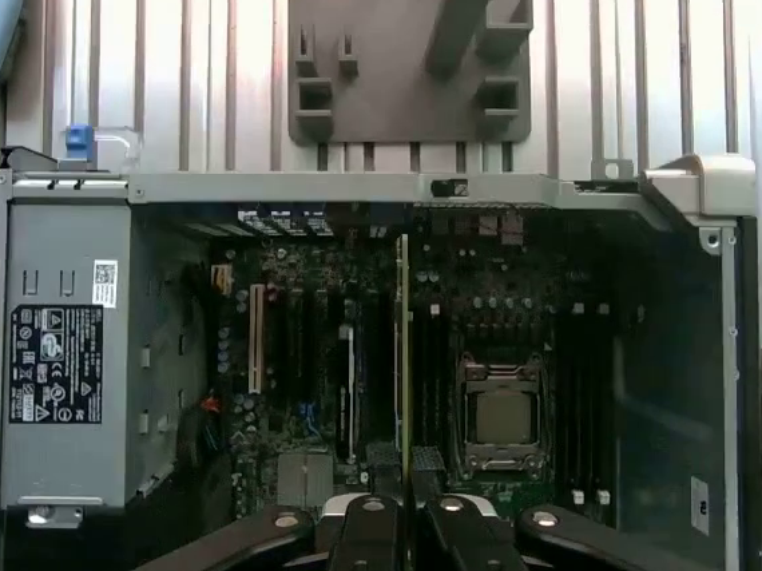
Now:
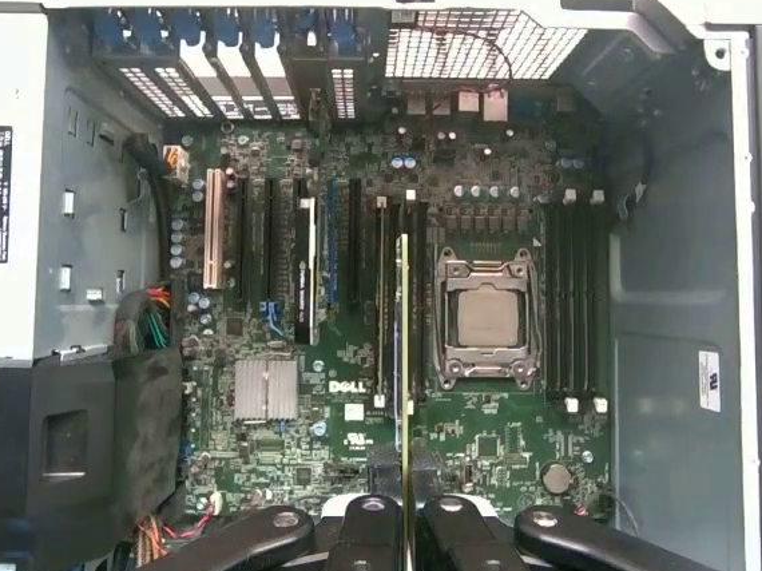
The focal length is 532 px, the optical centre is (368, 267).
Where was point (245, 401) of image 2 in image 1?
[286, 492]
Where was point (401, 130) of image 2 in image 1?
[426, 247]
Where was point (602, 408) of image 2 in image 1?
[605, 500]
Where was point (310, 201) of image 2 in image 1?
[349, 330]
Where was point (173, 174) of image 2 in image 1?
[220, 293]
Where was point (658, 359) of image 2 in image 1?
[655, 468]
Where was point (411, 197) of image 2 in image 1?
[435, 311]
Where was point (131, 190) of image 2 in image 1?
[186, 315]
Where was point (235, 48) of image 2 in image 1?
[287, 213]
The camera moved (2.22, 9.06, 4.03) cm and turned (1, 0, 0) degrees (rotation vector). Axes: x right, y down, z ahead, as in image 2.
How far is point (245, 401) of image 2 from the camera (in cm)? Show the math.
In image 1: (286, 492)
Lens distortion: small
With the camera's turn undone = (286, 492) rotated by (-1, 0, 0) degrees = (285, 503)
Parallax in y = 503 - 401 = 102 px
Pixels from centre = 503 - 267 = 236 px
Depth = (focal length * move down - pixels from centre * move ahead) / parallax = (532 * 9.06 - 236 * 4.03) / 102 = (4819.92 - 951.08) / 102 = 3868.84 / 102 = 37.9 cm
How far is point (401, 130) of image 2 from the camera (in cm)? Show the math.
In image 1: (426, 247)
Lens distortion: small
With the camera's turn undone = (426, 247) rotated by (-1, 0, 0) degrees = (426, 256)
Parallax in y = 256 - 130 = 126 px
Pixels from centre = 256 - 267 = -11 px
Depth = (focal length * move down - pixels from centre * move ahead) / parallax = (532 * 9.06 - (-11) * 4.03) / 126 = (4819.92 - (-44.33)) / 126 = 4864.25 / 126 = 38.6 cm
